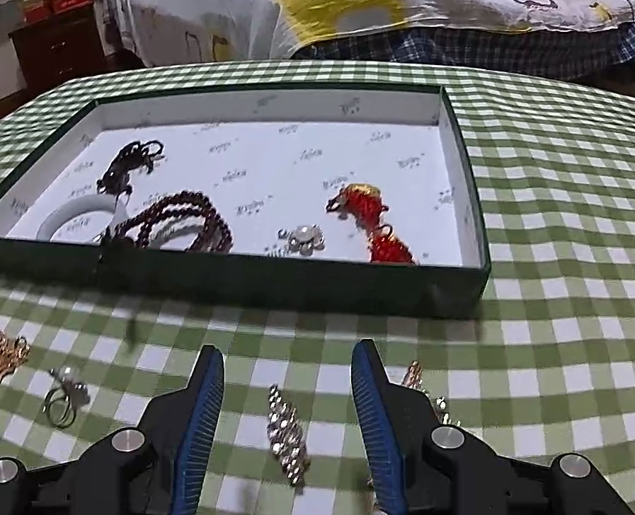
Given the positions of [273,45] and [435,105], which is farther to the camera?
[273,45]

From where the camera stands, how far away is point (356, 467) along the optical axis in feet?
0.501

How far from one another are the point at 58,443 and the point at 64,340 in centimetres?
6.2

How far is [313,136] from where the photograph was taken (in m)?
0.336

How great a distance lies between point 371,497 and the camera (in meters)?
0.143

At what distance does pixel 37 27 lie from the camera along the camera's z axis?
1560 millimetres

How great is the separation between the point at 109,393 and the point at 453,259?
0.188 m

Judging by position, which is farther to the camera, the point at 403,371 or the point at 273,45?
the point at 273,45

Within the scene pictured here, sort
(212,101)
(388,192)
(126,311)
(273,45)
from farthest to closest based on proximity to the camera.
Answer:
(273,45), (212,101), (388,192), (126,311)

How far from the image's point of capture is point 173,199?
0.248m

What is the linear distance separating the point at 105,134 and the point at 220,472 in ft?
1.136

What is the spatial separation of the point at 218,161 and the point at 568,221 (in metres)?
0.253

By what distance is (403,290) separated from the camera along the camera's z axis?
0.623ft

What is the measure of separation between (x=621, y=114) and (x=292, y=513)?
0.523 m

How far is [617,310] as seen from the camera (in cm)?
19.5

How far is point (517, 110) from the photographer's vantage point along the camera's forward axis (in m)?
0.389

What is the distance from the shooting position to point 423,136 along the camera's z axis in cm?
32.8

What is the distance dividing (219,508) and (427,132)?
0.301 metres

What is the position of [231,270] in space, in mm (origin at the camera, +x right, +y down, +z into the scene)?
(-39, 6, 197)

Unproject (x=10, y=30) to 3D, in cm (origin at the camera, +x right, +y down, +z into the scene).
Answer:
(-168.2, -126.2, 171.1)

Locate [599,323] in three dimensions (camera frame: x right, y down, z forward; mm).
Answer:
(148, 35, 191)

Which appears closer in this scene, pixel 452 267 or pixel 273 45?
pixel 452 267

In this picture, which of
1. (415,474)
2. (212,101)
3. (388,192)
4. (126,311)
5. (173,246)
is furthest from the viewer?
(212,101)
